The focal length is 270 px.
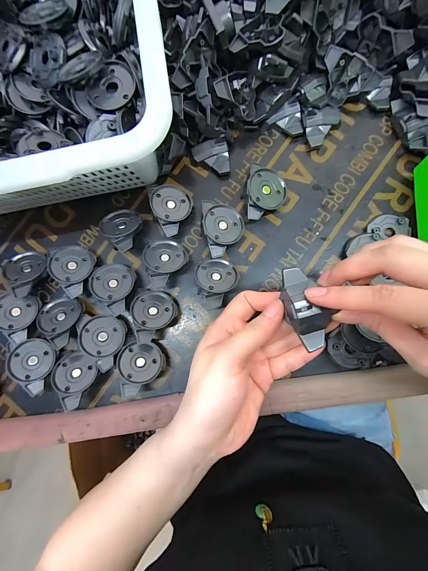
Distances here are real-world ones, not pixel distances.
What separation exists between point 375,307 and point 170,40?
31.4 centimetres

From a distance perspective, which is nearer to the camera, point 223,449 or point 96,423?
point 223,449

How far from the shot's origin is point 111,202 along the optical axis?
0.302m

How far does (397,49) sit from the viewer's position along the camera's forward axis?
252 mm

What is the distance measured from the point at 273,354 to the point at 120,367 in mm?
145

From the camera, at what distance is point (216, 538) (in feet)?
0.695

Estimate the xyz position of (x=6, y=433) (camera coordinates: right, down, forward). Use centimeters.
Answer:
(-22.0, 15.7, 28.2)

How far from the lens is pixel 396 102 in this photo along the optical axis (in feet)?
0.944

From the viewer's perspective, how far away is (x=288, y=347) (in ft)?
0.699

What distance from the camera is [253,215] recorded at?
0.273 meters

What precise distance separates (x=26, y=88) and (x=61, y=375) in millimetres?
278

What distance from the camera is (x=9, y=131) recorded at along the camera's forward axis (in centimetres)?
26.2

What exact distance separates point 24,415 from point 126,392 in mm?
131

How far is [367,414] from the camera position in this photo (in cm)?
37.1

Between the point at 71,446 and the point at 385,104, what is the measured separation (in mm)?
914

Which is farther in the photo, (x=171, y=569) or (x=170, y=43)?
(x=170, y=43)

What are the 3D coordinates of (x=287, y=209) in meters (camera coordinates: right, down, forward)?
(0.079, -0.081, 0.286)

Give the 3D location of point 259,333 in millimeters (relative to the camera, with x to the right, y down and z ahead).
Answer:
(32, 34, 189)

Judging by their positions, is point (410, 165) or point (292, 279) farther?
point (410, 165)

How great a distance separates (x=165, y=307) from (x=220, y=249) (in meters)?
0.082

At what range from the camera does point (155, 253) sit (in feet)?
0.889

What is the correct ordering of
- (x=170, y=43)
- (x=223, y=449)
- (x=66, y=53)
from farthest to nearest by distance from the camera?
(x=170, y=43) → (x=66, y=53) → (x=223, y=449)

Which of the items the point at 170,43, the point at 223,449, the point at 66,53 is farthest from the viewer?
the point at 170,43
